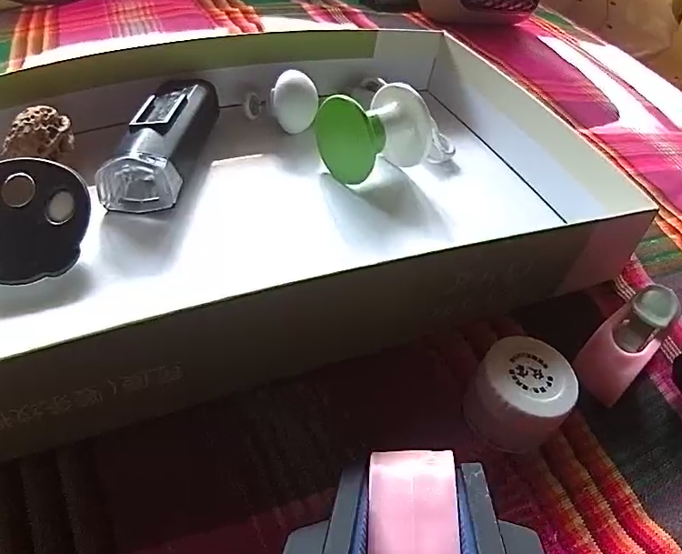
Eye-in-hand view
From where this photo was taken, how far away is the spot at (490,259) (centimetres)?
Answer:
14.5 centimetres or so.
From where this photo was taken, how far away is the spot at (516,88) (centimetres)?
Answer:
22.4 centimetres or so.
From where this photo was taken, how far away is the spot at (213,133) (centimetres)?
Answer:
22.3 centimetres or so.
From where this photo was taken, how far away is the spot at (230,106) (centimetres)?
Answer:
24.0 centimetres or so.
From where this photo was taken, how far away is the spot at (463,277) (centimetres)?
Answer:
14.5 centimetres or so.
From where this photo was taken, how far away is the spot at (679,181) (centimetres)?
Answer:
27.4 centimetres or so.
